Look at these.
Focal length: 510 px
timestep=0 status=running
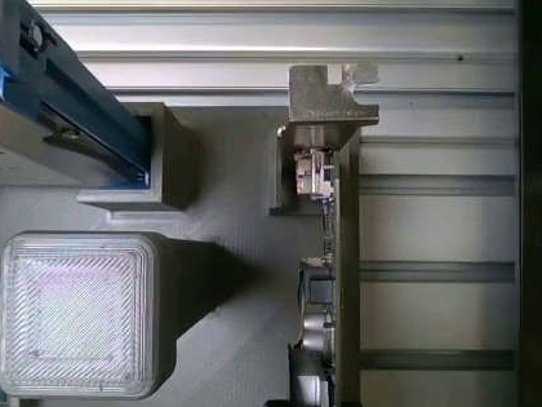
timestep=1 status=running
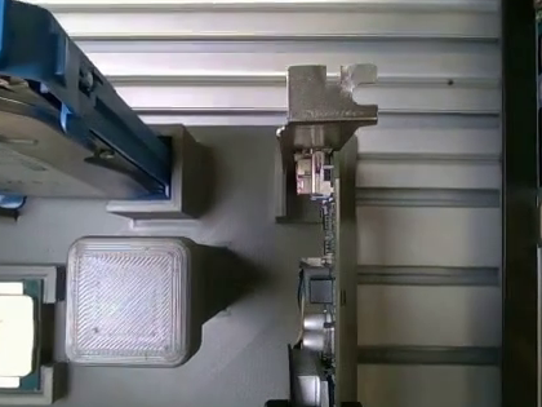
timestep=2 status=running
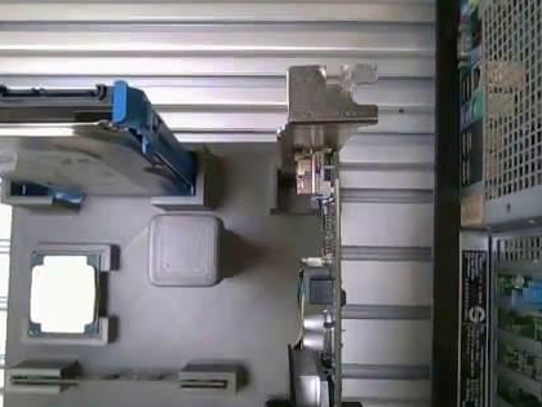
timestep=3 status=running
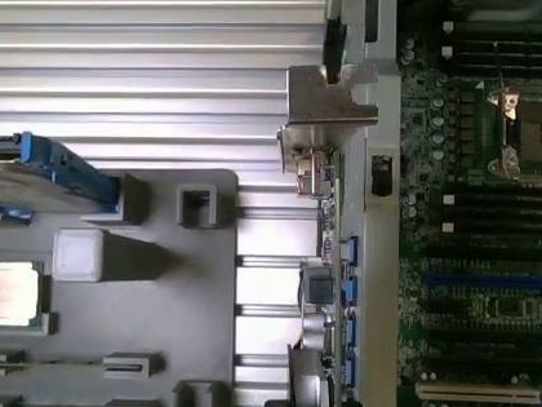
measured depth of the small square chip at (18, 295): 39.7 cm.
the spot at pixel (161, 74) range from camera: 44.3 cm.
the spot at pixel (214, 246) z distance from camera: 41.3 cm.
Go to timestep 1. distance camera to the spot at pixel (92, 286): 11.0 cm.
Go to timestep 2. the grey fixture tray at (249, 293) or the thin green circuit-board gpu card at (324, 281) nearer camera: The thin green circuit-board gpu card.
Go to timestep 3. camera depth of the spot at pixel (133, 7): 45.3 cm.
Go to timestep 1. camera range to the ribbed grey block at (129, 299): 11.0 cm.
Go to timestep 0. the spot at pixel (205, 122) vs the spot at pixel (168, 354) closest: The spot at pixel (168, 354).
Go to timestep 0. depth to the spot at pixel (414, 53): 24.1 cm.
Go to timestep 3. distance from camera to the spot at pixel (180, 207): 37.7 cm.
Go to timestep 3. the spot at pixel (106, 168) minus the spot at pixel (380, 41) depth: 15.8 cm.
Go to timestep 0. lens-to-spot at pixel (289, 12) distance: 24.4 cm.
